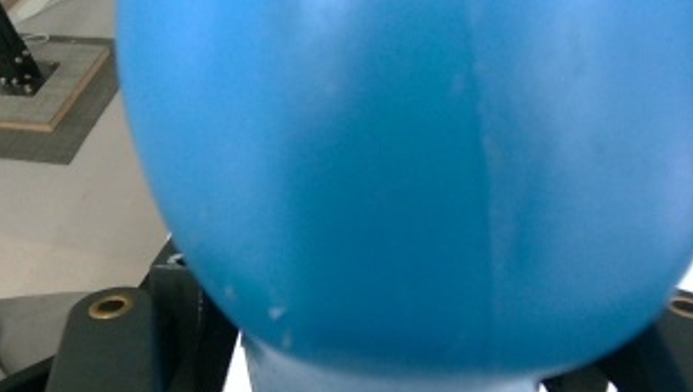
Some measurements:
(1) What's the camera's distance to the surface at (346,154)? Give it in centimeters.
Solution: Depth: 5 centimeters.
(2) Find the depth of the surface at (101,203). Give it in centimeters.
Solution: That's 118 centimeters.
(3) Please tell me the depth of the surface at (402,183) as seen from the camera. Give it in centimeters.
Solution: Depth: 5 centimeters.
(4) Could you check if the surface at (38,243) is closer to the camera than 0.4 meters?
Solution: no
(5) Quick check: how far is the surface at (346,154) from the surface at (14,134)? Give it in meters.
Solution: Looks like 1.61 meters.
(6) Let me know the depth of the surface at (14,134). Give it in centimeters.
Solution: Its depth is about 133 centimeters.
